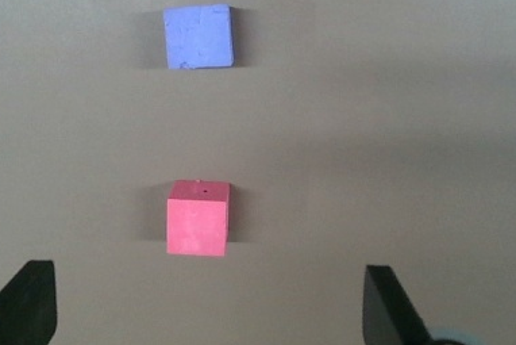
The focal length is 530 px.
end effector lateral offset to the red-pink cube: left 4 cm
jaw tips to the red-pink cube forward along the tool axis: 36 cm
